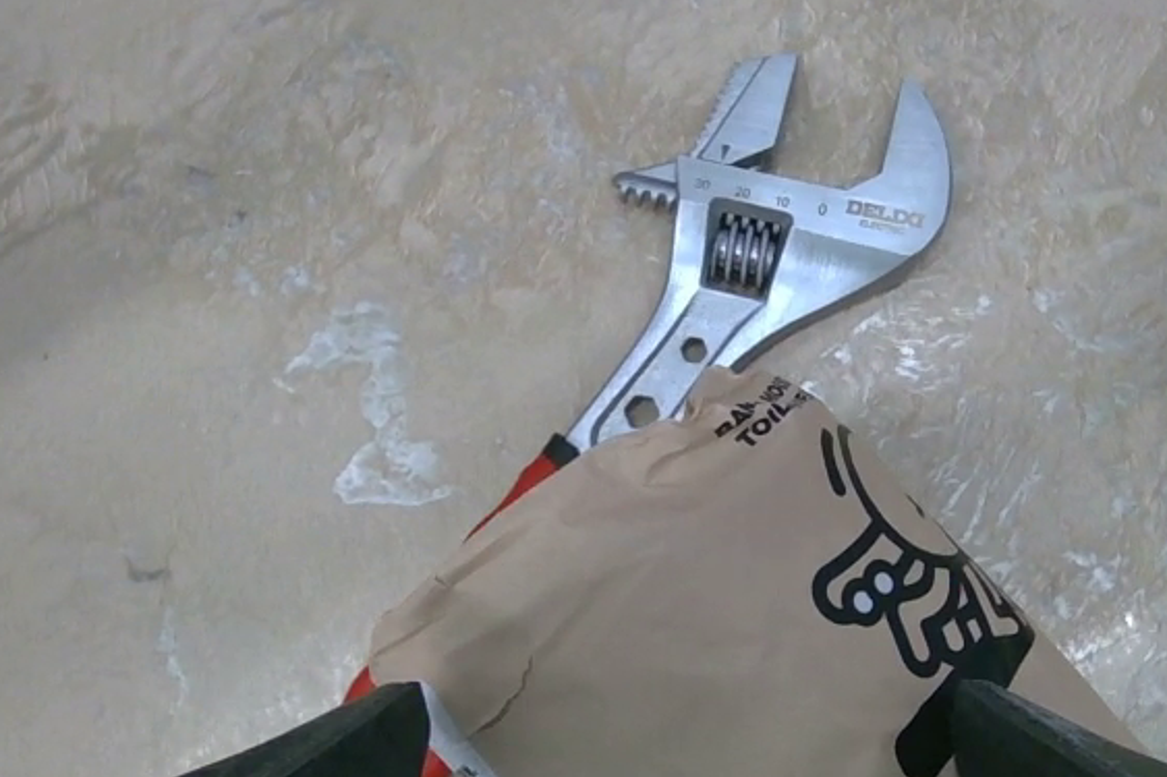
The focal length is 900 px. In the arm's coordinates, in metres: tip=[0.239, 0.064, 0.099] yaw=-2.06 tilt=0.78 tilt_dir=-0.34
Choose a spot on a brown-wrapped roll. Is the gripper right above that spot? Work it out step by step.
Brown-wrapped roll: pixel (718, 589)
Spot straight below the gripper: (696, 682)
Offset right in the image ~ 0.004 m
Offset up in the image ~ 0.017 m
Image right, in the arm's axes = (cos(yaw), sin(yaw)) = (cos(-2.06), sin(-2.06)) = (-0.470, -0.883)
Image up, in the arm's axes = (-sin(yaw), cos(yaw)) = (0.883, -0.470)
Move = offset right * image right + offset up * image up = 0.004 * (-0.470, -0.883) + 0.017 * (0.883, -0.470) = (0.013, -0.012) m
Goal = tip + move = (0.239, 0.064) + (0.013, -0.012) = (0.252, 0.052) m
Distance to move = sqrt(0.013**2 + (-0.012)**2) = 0.018 m
Lined up (within 0.02 m)? 0.018 < 0.02, so yes
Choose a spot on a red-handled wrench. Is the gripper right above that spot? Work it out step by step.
Red-handled wrench: pixel (780, 237)
Spot straight below the gripper: (696, 682)
Offset right in the image ~ 0.012 m
Offset up in the image ~ 0.098 m
Image right, in the arm's axes = (cos(yaw), sin(yaw)) = (cos(-2.06), sin(-2.06)) = (-0.470, -0.883)
Image up, in the arm's axes = (-sin(yaw), cos(yaw)) = (0.883, -0.470)
Move = offset right * image right + offset up * image up = 0.012 * (-0.470, -0.883) + 0.098 * (0.883, -0.470) = (0.081, -0.057) m
Goal = tip + move = (0.239, 0.064) + (0.081, -0.057) = (0.320, 0.007) m
Distance to move = sqrt(0.081**2 + (-0.057)**2) = 0.099 m
Lined up (within 0.02 m)? 0.099 >= 0.02, so no
